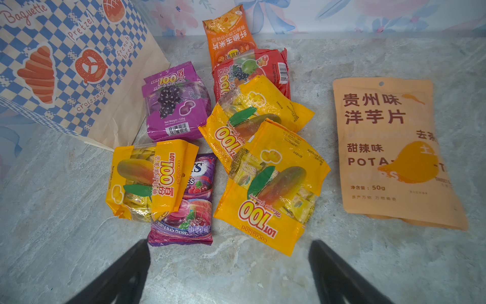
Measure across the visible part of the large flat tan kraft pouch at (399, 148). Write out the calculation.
Physical size ≈ 26.2 cm
Edge pixels: (394, 78), (405, 222)
Size in pixels = √((405 - 394)² + (222 - 78)²) = 144 px
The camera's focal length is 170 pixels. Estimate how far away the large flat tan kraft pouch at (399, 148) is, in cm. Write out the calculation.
Distance from the camera = focal length · physical size / size in pixels = 170 · 26.2 / 144 = 30.9 cm
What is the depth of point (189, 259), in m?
0.317
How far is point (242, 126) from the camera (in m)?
0.320
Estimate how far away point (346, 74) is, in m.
0.388
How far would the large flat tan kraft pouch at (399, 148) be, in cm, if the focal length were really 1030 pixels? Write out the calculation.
Distance from the camera = focal length · physical size / size in pixels = 1030 · 26.2 / 144 = 187.4 cm
